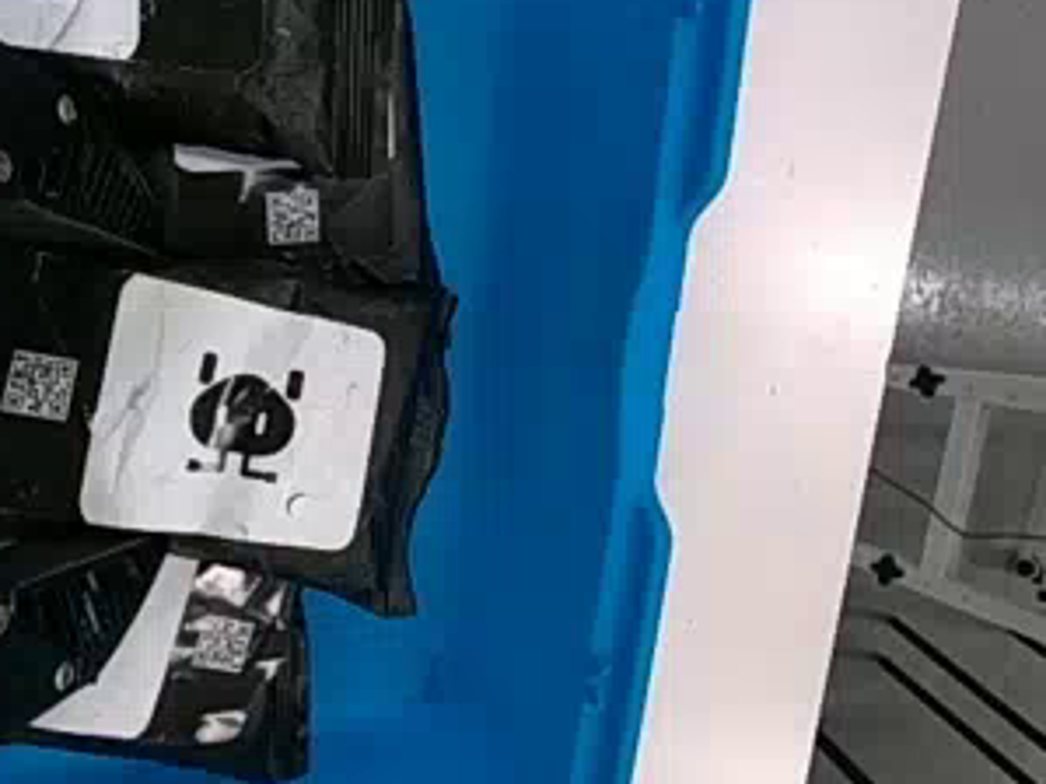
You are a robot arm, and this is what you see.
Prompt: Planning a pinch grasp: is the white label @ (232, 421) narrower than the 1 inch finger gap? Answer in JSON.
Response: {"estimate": false}

